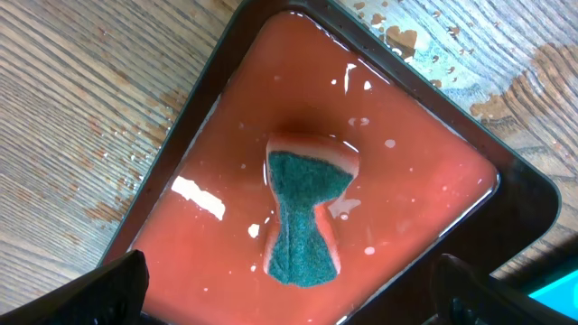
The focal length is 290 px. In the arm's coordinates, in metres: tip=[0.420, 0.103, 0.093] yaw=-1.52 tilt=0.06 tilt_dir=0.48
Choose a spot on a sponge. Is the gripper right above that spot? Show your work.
Sponge: at (312, 162)
Spot straight below the gripper: (291, 177)
Offset right in the picture ≈ 0.010 m
Offset up in the picture ≈ 0.009 m
Picture right, in the arm's axes = (cos(yaw), sin(yaw)) = (cos(-1.52), sin(-1.52)) = (0.051, -0.999)
Picture up, in the arm's axes = (-sin(yaw), cos(yaw)) = (0.999, 0.051)
Move = offset right * picture right + offset up * picture up = 0.010 * (0.051, -0.999) + 0.009 * (0.999, 0.051) = (0.010, -0.010) m
New position = tip + move = (0.420, 0.103) + (0.010, -0.010) = (0.430, 0.093) m
Distance to move = sqrt(0.010^2 + (-0.010)^2) = 0.014 m
Lined up (within 0.02 m)? 0.014 < 0.02, so yes
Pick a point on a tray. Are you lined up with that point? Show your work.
Tray: at (508, 221)
Spot straight below the gripper: (291, 177)
Offset right in the picture ≈ 0.126 m
Offset up in the picture ≈ -0.025 m
Picture right, in the arm's axes = (cos(yaw), sin(yaw)) = (cos(-1.52), sin(-1.52)) = (0.051, -0.999)
Picture up, in the arm's axes = (-sin(yaw), cos(yaw)) = (0.999, 0.051)
Move = offset right * picture right + offset up * picture up = 0.126 * (0.051, -0.999) + (-0.025) * (0.999, 0.051) = (-0.019, -0.127) m
New position = tip + move = (0.420, 0.103) + (-0.019, -0.127) = (0.401, -0.024) m
Distance to move = sqrt((-0.019)^2 + (-0.127)^2) = 0.128 m
Lined up (within 0.02 m)? 0.128 >= 0.02, so no
